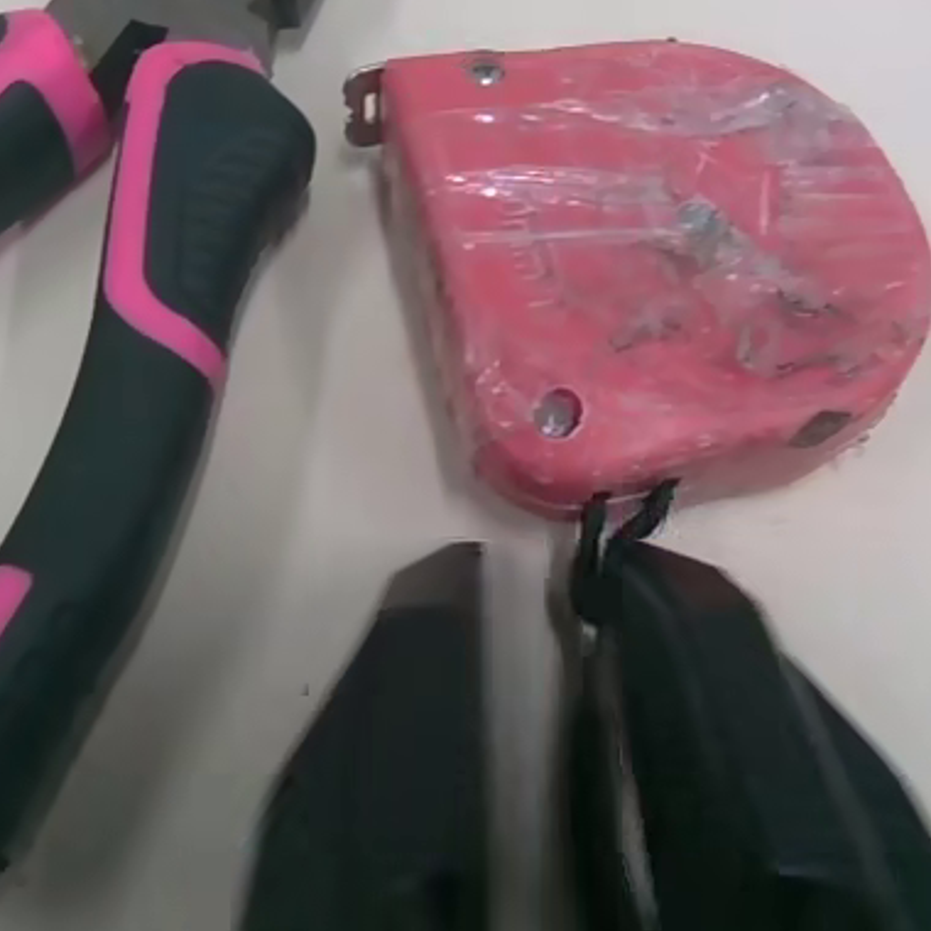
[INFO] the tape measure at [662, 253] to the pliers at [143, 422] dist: 6 centimetres.
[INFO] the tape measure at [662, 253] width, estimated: 6 centimetres.
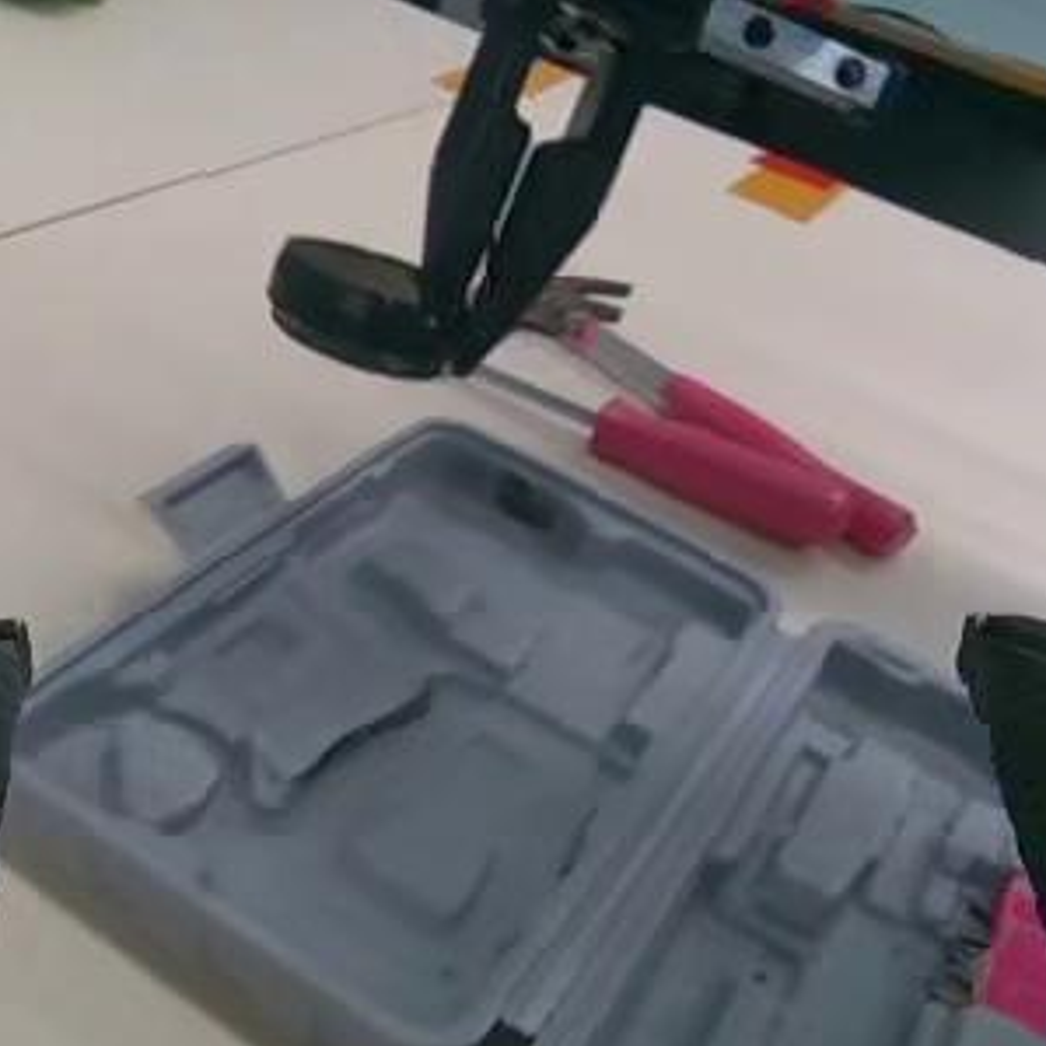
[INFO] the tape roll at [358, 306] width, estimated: 3 centimetres.
